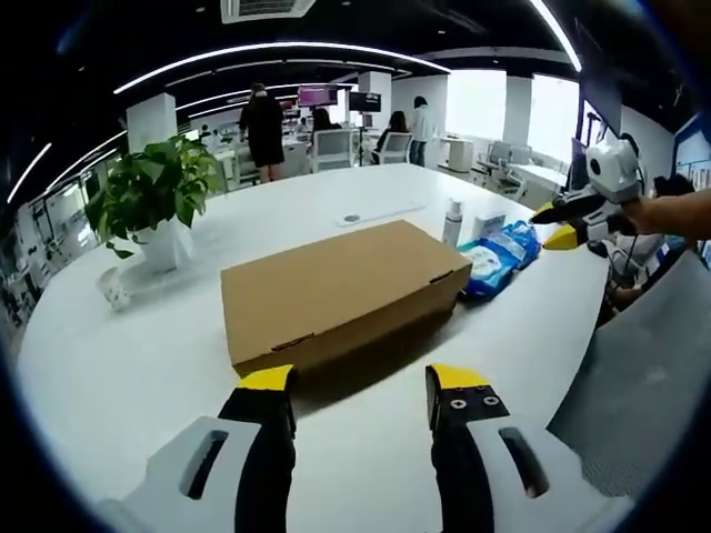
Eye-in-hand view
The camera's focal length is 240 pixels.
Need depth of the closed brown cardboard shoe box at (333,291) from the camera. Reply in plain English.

Looking through the camera, the closed brown cardboard shoe box at (333,291) is about 9.5 in away.

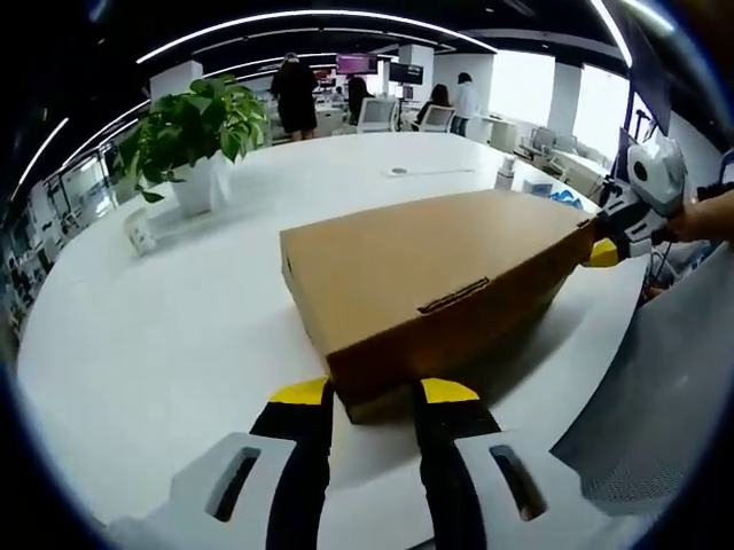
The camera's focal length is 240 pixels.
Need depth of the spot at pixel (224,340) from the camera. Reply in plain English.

Looking through the camera, the spot at pixel (224,340) is about 8.6 in away.

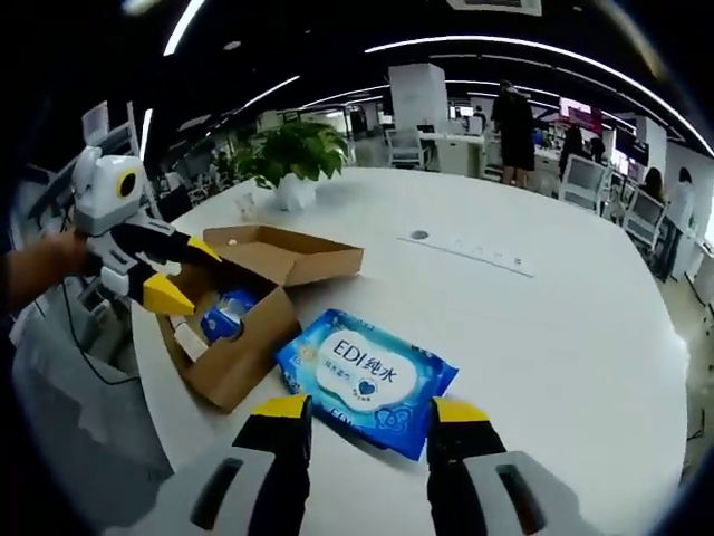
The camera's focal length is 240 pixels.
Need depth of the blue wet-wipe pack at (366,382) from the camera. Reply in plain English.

Looking through the camera, the blue wet-wipe pack at (366,382) is about 8.5 in away.

